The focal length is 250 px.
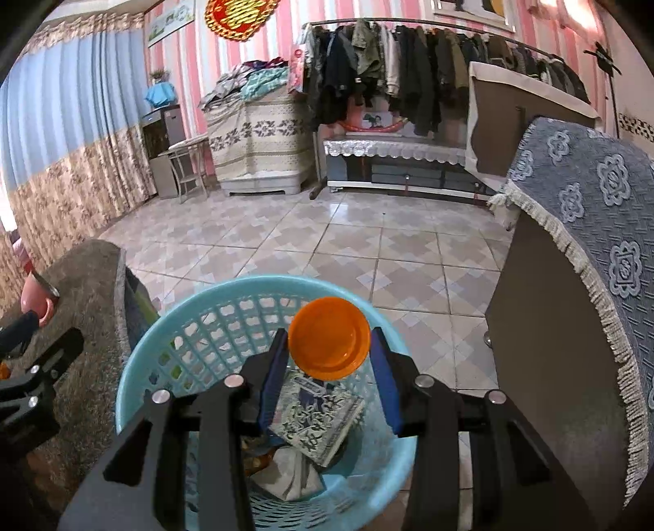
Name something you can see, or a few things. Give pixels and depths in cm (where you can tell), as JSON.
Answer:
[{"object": "round orange lid", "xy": [329, 339], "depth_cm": 12.0}, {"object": "blue patterned cloth", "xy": [593, 213]}, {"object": "printed wrapper", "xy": [319, 421], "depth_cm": 25.9}]

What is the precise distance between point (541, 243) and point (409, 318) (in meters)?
0.531

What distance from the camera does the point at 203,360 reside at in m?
0.254

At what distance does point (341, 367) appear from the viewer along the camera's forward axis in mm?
118

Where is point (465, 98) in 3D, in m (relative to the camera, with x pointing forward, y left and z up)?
(1.163, -0.880, 1.092)

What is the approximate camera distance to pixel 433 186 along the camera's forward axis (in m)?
1.631

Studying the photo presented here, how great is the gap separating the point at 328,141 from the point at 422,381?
71.92 inches

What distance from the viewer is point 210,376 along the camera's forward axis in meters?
0.264

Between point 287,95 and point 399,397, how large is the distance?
1.834 metres

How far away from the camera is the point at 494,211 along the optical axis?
528 mm

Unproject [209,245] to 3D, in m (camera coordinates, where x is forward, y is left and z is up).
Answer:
(1.349, 0.687, 0.131)

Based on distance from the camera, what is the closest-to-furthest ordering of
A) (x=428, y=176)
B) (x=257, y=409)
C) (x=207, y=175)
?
(x=257, y=409) < (x=428, y=176) < (x=207, y=175)

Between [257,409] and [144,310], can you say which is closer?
[257,409]

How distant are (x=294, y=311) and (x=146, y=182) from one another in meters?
3.052

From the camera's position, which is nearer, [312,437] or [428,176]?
[312,437]

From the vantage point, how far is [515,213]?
19.29 inches

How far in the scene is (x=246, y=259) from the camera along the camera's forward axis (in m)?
1.206

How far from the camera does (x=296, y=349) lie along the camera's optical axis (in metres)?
0.117
